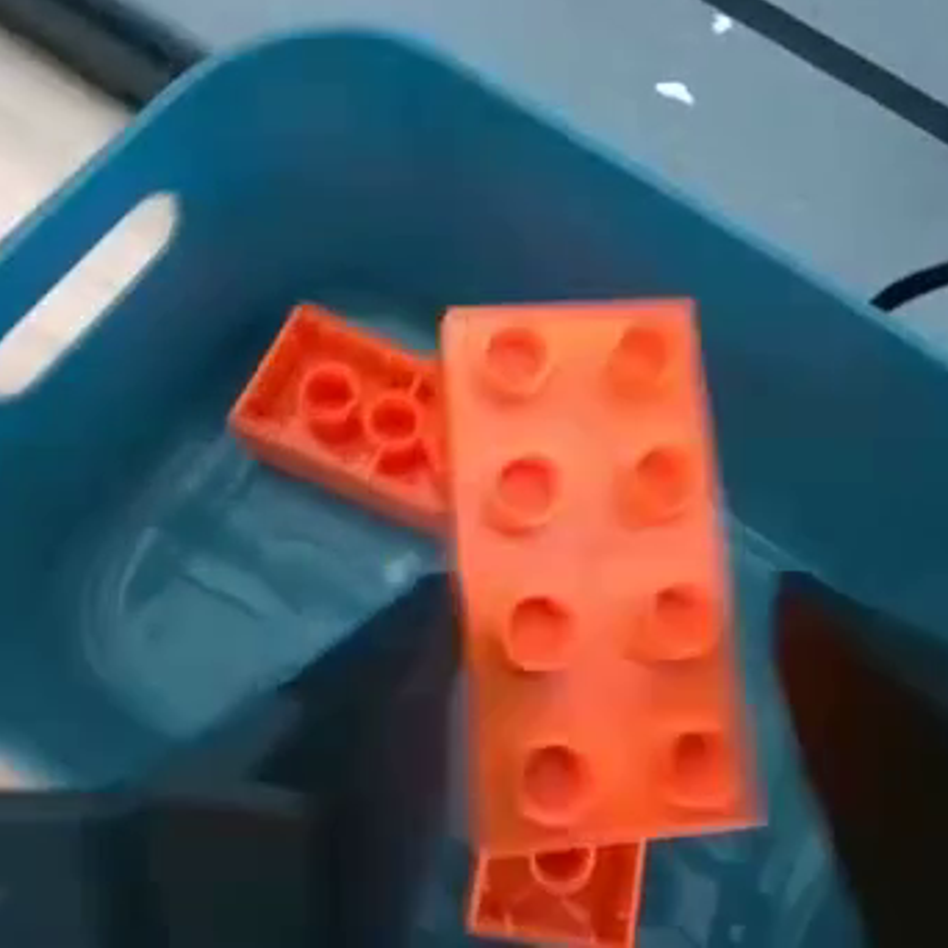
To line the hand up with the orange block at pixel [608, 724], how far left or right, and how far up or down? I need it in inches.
Left by 0.1 in; down by 0.3 in

